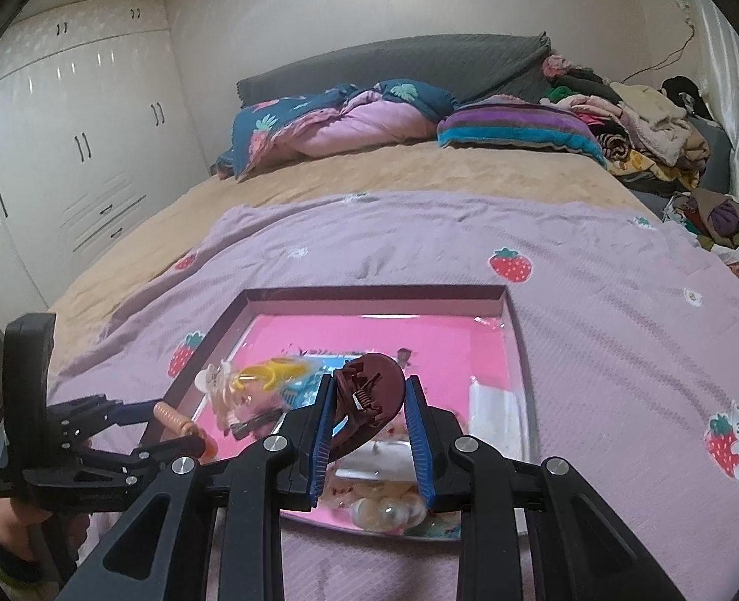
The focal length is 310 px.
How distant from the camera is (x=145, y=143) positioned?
1772 millimetres

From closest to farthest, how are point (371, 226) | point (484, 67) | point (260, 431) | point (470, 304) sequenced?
point (260, 431) → point (470, 304) → point (371, 226) → point (484, 67)

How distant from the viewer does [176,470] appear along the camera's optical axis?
0.200ft

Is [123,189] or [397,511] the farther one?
[123,189]

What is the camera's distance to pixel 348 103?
3.705ft

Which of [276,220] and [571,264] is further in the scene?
[276,220]

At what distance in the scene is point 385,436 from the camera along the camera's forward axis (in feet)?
0.60

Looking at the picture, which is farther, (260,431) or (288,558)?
(260,431)

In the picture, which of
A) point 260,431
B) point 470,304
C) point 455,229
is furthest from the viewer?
point 455,229

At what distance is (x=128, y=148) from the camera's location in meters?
1.64

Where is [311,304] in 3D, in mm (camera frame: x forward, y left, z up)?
(346, 66, -4)

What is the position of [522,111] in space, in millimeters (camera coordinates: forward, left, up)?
(844, -545, 680)

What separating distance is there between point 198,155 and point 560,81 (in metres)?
2.91

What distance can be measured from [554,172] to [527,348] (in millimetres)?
671

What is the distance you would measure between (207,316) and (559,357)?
1.396 feet

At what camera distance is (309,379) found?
0.26m

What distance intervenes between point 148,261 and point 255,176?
71.7cm

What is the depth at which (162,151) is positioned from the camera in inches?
76.89

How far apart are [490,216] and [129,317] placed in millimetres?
642

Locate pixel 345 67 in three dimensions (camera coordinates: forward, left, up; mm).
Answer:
(1581, 155, 1517)

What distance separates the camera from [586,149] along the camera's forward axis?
2.575ft

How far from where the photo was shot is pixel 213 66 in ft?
5.89

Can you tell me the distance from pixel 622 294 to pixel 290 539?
40.9 centimetres
